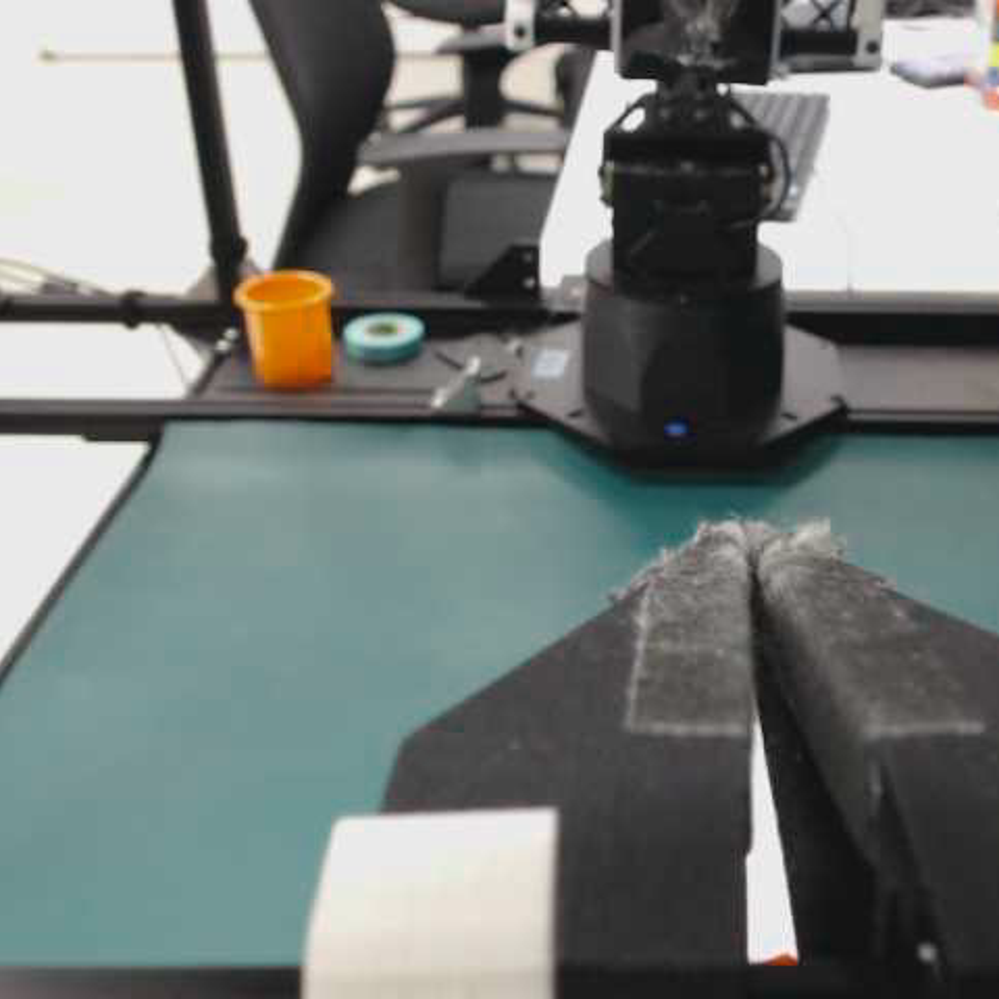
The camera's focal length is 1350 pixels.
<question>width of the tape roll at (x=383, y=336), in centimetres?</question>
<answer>around 5.7 centimetres</answer>
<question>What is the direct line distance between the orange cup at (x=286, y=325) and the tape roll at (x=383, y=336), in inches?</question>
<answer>around 3.5 inches</answer>
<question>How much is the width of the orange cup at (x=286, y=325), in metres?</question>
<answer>around 0.055 metres</answer>
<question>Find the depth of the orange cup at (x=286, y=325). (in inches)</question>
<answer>around 34.2 inches</answer>
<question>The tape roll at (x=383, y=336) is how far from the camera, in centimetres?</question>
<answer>around 94.1 centimetres</answer>
